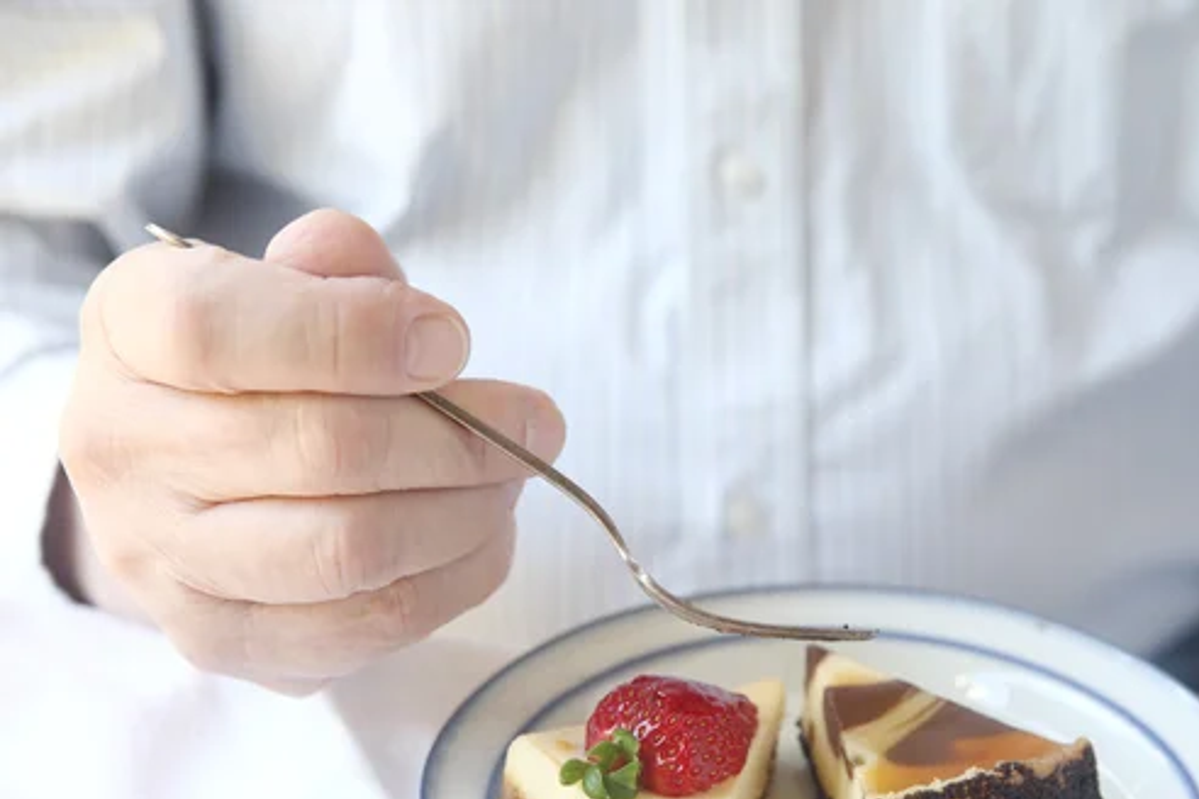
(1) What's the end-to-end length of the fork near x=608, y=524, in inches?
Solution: Around 6.7 inches, longest side.
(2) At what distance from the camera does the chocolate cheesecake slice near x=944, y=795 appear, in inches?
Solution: 17.5 inches from the camera.
